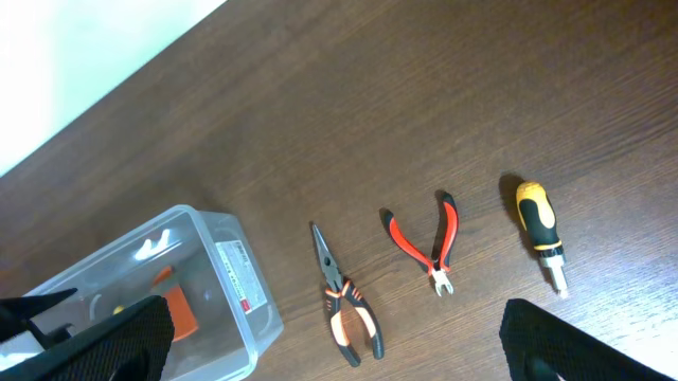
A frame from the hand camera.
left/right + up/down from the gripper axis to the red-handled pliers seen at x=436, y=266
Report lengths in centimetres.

right by 10.8 / down by 16.0

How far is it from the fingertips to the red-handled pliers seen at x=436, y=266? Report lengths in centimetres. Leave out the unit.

30.3

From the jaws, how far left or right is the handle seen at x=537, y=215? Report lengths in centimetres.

right by 19.4

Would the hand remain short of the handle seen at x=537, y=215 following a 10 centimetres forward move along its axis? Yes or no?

Yes.

